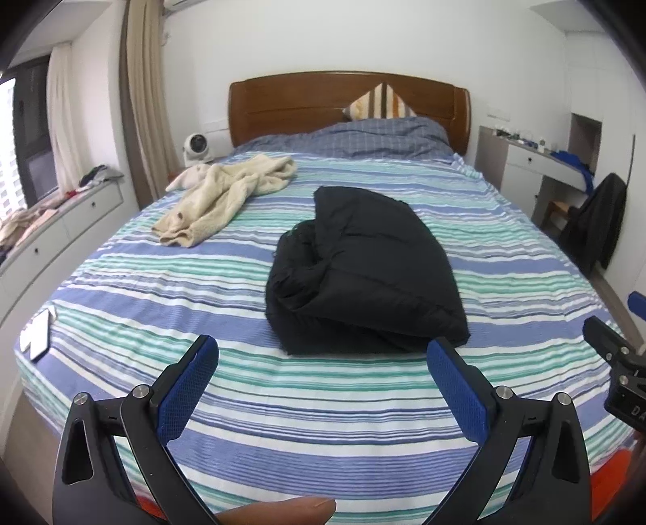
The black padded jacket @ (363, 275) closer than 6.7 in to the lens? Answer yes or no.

No.

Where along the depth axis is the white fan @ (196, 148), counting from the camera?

Somewhere near 65.3 in.

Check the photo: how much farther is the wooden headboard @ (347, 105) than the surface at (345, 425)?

Roughly 44.9 in.

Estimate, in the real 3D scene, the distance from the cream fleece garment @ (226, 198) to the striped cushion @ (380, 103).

Best guess: 49.1 in.

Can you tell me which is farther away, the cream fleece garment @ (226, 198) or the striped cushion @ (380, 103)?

That would be the striped cushion.

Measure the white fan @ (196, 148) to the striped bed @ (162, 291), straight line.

It's about 68.5 in.

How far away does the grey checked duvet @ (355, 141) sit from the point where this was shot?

About 51.3 in.

